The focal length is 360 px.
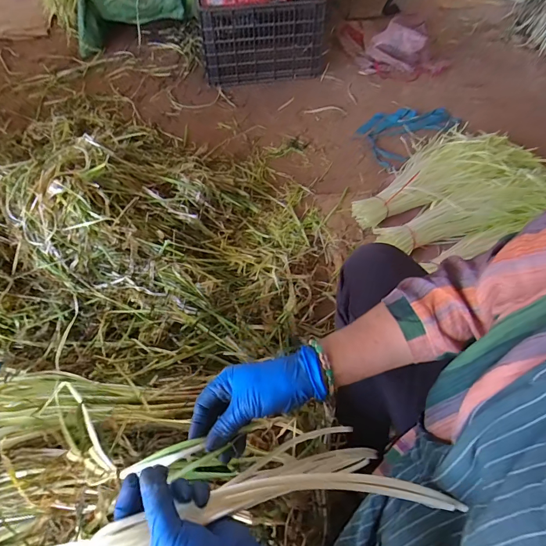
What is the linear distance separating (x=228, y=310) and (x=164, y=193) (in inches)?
14.94

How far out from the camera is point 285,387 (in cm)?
35.0

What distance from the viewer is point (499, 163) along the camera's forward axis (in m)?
1.078

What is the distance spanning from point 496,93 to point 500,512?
5.634ft

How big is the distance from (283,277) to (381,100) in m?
0.979

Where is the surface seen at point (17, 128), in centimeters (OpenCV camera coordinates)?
(-89.7, -50.6, 127.5)

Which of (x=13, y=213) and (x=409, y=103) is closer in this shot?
(x=13, y=213)

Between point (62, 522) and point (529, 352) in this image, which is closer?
point (529, 352)

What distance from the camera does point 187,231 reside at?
939mm

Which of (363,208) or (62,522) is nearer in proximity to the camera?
(62,522)

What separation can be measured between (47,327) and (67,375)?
0.946 feet

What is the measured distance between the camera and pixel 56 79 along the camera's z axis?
145.5 cm

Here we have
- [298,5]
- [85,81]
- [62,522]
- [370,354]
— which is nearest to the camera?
[370,354]

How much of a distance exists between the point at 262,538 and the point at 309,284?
1.911 feet

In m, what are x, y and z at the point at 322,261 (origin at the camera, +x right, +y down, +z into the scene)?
(0.135, -0.032, 0.988)

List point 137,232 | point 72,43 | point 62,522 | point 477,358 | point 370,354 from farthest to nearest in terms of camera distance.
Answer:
point 72,43, point 137,232, point 62,522, point 370,354, point 477,358

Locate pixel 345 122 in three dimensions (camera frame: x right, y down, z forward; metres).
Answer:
(0.276, -0.569, 1.378)

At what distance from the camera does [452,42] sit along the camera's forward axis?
1.691 m

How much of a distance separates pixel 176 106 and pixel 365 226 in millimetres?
886

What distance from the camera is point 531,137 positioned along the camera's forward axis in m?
1.399

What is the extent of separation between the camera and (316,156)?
1.247 metres

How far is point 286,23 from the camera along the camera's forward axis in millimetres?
1346

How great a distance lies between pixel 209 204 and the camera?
98.1 centimetres
